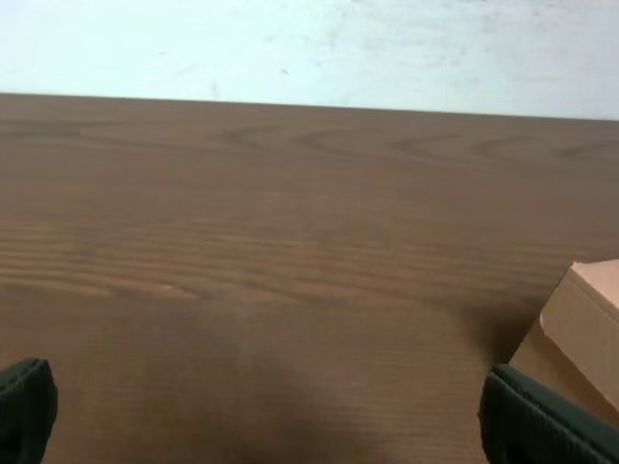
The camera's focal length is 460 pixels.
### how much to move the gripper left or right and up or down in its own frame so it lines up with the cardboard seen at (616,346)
right: 15.3 centimetres, down: 6.1 centimetres

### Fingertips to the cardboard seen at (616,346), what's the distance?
approximately 18.4 centimetres

